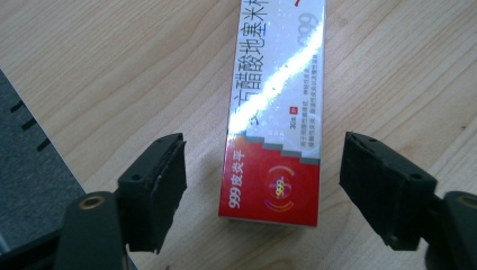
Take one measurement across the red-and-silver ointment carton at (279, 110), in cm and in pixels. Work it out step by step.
True span ≈ 3.9 cm
Endpoints: (229, 108), (321, 113)
Span in the image = √((321 − 229)² + (113 − 108)²) = 92 px
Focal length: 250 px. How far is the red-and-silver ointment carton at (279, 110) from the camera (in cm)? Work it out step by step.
Distance = focal length × true span / span in the image = 250 × 3.9 / 92 = 10.6 cm
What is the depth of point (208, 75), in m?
0.135
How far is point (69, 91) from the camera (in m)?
0.140
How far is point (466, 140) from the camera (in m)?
0.117
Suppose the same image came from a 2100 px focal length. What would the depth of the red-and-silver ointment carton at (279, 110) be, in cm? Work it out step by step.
Distance = focal length × true span / span in the image = 2100 × 3.9 / 92 = 89.0 cm
